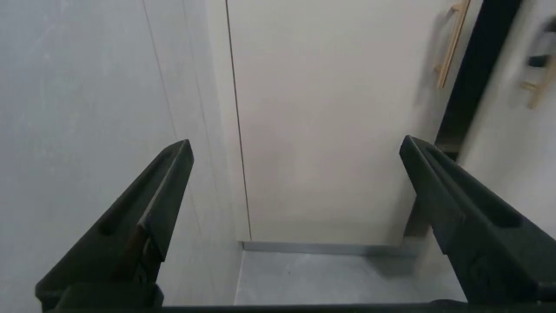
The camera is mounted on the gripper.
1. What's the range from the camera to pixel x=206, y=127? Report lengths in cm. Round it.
~47 cm
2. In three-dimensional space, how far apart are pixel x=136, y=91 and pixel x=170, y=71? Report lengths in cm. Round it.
~8 cm
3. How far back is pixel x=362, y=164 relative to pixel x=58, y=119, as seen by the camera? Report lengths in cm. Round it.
~43 cm
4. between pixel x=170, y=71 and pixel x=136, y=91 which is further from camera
pixel x=170, y=71
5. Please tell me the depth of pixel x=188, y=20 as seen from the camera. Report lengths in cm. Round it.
~37 cm
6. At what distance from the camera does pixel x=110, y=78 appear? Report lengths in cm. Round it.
~23 cm
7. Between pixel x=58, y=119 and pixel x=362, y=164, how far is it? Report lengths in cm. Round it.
~54 cm
